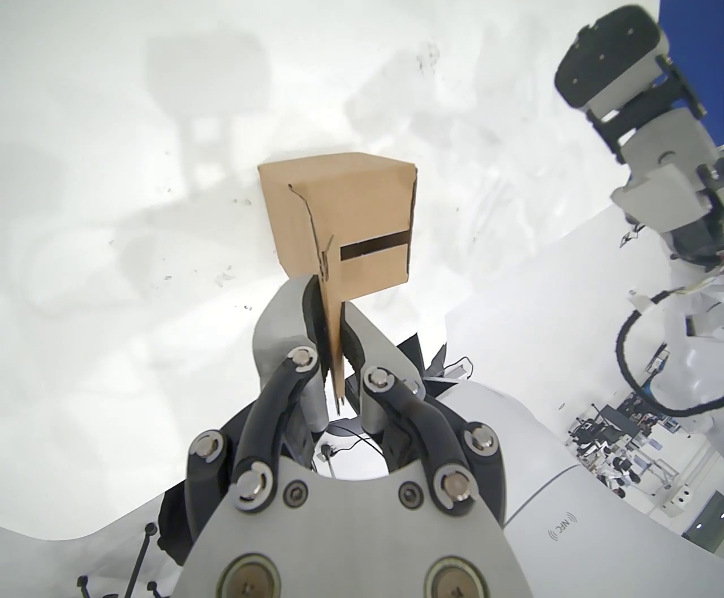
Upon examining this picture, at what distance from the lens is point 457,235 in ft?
1.038

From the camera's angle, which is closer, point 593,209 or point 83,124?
point 83,124

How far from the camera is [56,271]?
0.165 m

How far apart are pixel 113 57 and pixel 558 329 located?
3.116m

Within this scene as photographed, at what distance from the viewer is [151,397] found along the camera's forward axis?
240 millimetres

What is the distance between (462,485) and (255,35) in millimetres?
243

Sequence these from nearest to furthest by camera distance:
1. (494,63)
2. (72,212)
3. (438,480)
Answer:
(438,480)
(72,212)
(494,63)

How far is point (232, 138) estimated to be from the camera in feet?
0.583

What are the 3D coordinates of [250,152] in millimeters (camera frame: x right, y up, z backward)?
(-72, 108, -187)

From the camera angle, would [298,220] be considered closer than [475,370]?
Yes

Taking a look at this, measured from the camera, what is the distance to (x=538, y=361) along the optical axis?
2.588m

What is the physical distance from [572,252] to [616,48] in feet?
7.540

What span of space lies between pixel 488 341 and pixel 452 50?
200.0 cm

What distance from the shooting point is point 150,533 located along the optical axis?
4.075ft

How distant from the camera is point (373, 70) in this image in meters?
0.194

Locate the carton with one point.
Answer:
[334,336]

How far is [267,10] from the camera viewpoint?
0.151 m

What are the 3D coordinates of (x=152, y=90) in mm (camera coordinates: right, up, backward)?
(-117, 126, -147)
